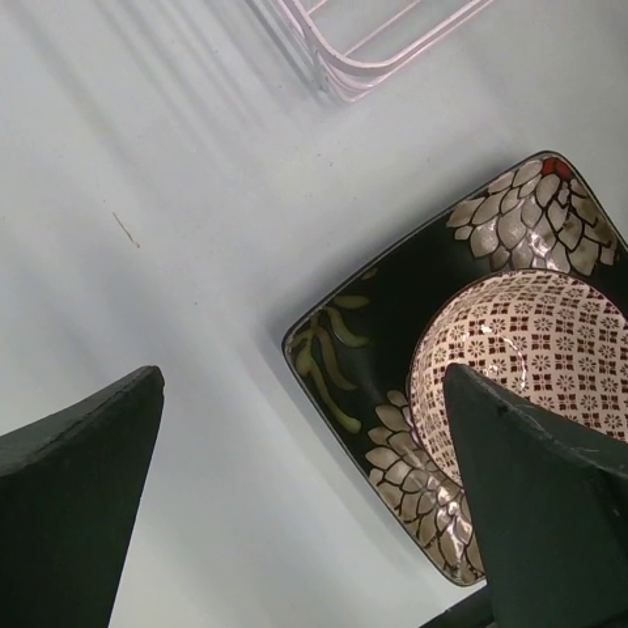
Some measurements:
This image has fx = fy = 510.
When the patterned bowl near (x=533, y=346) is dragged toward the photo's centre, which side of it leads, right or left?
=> left
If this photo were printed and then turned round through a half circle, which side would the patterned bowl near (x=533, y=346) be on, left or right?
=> left
